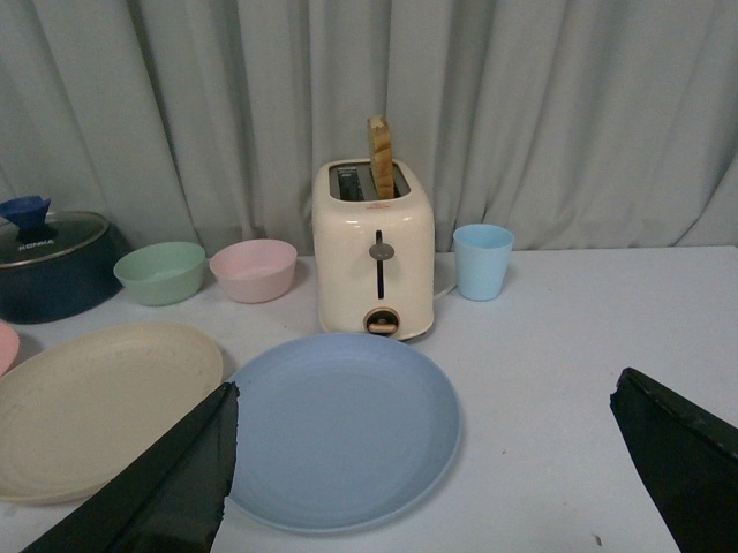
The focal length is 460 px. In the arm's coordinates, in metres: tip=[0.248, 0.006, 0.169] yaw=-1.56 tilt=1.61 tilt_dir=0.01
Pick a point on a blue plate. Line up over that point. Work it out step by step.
Blue plate: at (333, 427)
Where the gripper would land: below the image
Offset right in the image ≈ -0.050 m
Offset up in the image ≈ 0.234 m
Image right, in the arm's axes = (cos(yaw), sin(yaw)) = (cos(-1.56), sin(-1.56)) = (0.011, -1.000)
Image up, in the arm's axes = (-sin(yaw), cos(yaw)) = (1.000, 0.011)
Move = offset right × image right + offset up × image up = -0.050 × (0.011, -1.000) + 0.234 × (1.000, 0.011) = (0.233, 0.053) m
Goal = tip + move = (0.248, 0.006) + (0.233, 0.053) = (0.481, 0.059) m
Length of the move = √(0.233² + 0.053²) = 0.239 m
Lined up already (within 0.02 m)? 0.239 ≥ 0.02, so no
